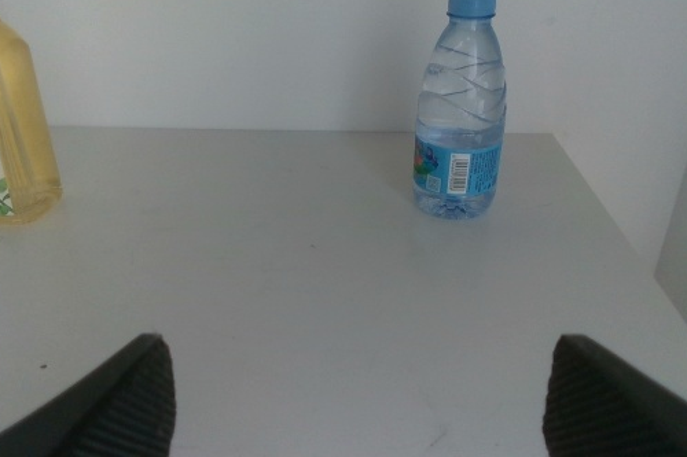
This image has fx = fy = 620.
I need to point straight at the blue cap. How much left/right, how much up/down?
Answer:
0.085 m to the right and 0.056 m up should do it.
Going 0.8 m along the direction the fingers point: short of the blue cap still?
Answer:
no
